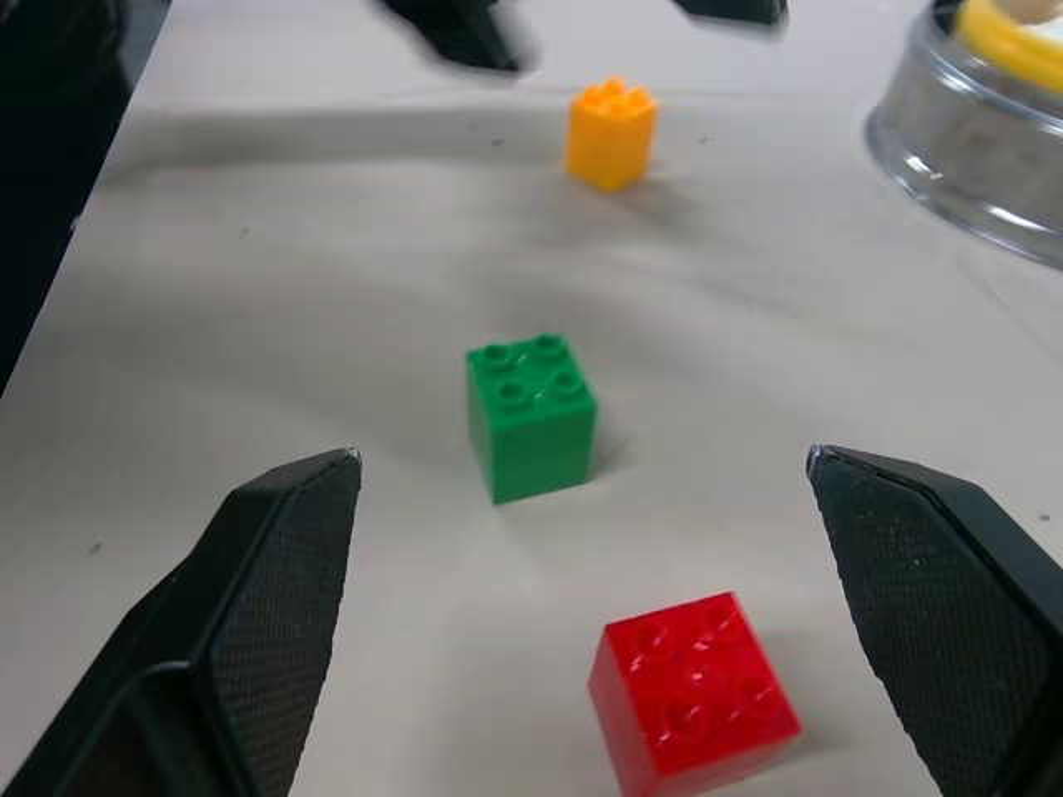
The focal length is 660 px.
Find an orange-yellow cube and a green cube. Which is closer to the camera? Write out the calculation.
Orange-yellow cube: pixel (610, 123), depth ≈ 28.7 cm
Green cube: pixel (533, 407), depth ≈ 17.6 cm
Comparison: 17.6 < 28.7
Answer: green cube
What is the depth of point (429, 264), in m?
0.268
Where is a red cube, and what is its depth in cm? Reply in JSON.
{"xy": [691, 706], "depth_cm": 12.5}
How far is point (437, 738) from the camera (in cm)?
14.6
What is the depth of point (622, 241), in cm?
28.4
